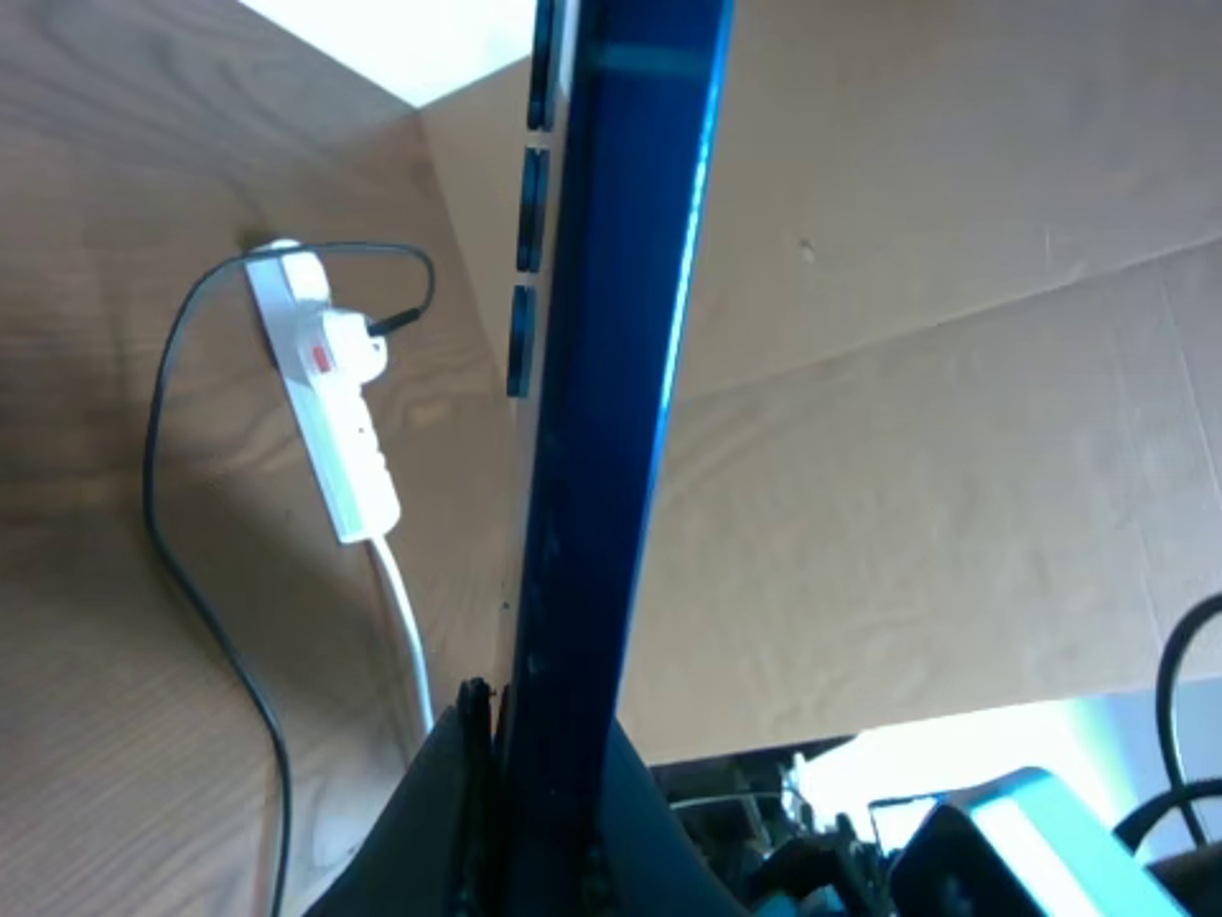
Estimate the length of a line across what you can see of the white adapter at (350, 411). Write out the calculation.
Physical span ≈ 19.6 cm
Endpoints: (296, 255), (391, 527)
Apparent span = √((391 - 296)² + (527 - 255)²) = 288 px
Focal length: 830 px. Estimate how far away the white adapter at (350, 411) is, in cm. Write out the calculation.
Distance from the camera = focal length · physical span / apparent span = 830 · 19.6 / 288 = 56.5 cm
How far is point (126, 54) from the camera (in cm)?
49.1
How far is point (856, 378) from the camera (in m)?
0.856
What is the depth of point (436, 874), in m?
0.060
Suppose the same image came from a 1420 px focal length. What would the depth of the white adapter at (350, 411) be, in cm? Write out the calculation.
Distance from the camera = focal length · physical span / apparent span = 1420 · 19.6 / 288 = 96.6 cm
